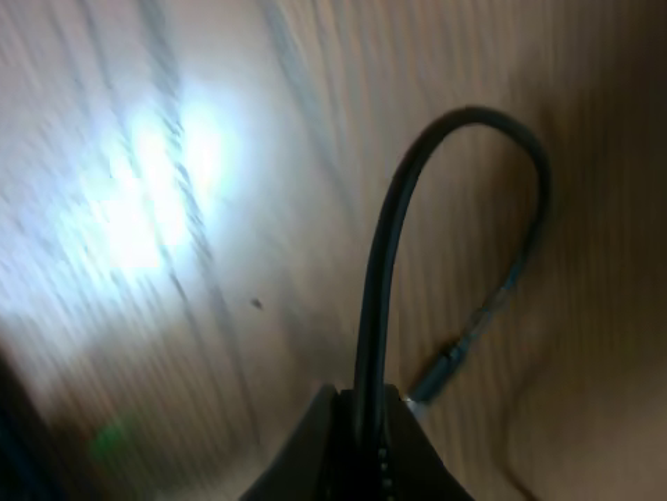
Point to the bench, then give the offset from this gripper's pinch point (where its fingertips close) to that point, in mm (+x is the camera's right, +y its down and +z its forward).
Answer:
(160, 166), offset (-77, -69, 98)

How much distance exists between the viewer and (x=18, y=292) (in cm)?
22.1

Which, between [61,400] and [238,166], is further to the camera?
[61,400]

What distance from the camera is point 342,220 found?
194 mm

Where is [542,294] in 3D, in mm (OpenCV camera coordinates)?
(95, 20, 199)

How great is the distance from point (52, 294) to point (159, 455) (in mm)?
105

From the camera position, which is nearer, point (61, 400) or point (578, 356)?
point (578, 356)

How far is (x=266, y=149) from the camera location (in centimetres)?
18.6

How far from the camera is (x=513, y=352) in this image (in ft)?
0.692

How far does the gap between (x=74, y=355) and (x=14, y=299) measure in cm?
3.8

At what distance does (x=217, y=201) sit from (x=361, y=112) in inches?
2.83

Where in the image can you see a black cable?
(380,265)

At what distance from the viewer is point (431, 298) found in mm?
204

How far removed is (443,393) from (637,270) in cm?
10.5

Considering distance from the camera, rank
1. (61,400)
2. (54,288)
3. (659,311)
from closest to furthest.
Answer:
(659,311) < (54,288) < (61,400)

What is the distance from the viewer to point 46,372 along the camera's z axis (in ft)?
0.780

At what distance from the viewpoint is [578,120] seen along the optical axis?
171 millimetres

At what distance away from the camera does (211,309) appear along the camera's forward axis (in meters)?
0.216

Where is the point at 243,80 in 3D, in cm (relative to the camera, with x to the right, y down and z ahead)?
(-3.5, -6.6, 17.7)
